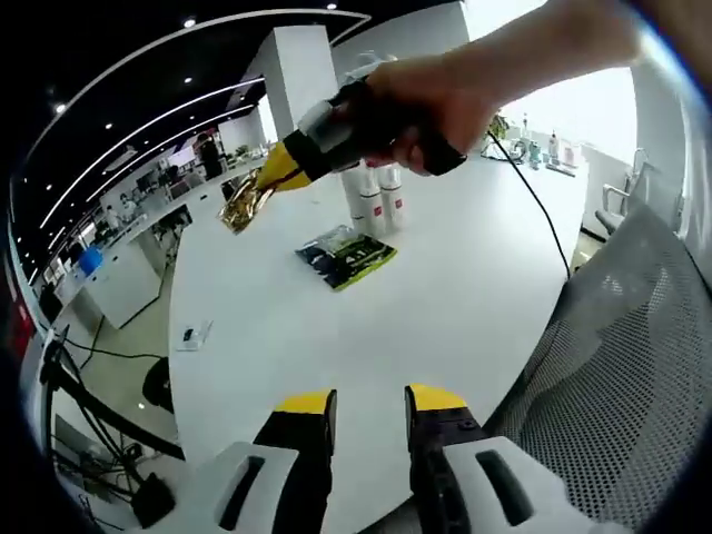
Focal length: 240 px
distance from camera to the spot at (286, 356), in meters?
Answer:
roughly 0.245 meters
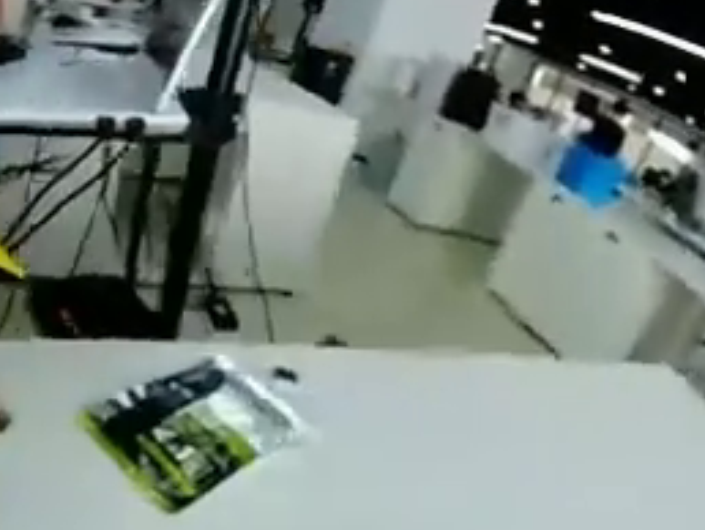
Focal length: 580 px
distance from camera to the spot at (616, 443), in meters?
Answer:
roughly 0.628 meters
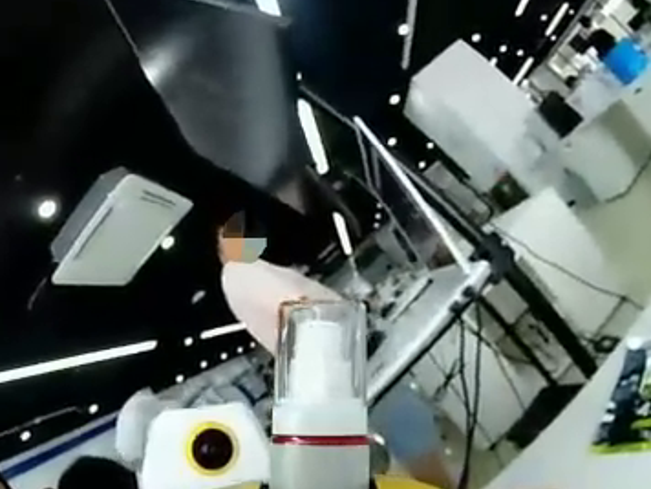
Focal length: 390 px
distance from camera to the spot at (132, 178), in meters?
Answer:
roughly 2.144 meters
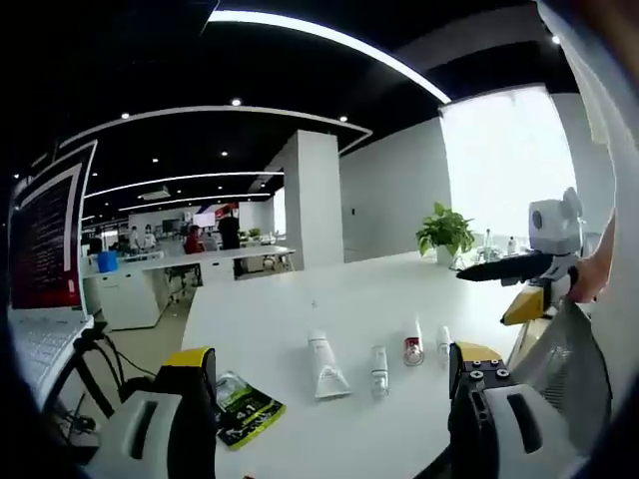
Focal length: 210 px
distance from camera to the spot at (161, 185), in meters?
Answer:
roughly 4.133 meters
